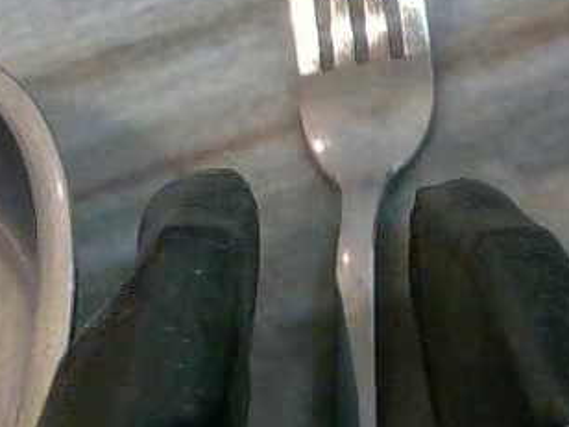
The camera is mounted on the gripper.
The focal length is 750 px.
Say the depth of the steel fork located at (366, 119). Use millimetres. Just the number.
118
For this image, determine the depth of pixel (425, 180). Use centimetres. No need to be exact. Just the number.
11
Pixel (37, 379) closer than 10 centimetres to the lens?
Yes.
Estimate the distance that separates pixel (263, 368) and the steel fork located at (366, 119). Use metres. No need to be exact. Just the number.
0.04
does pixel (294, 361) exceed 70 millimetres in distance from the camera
Yes.
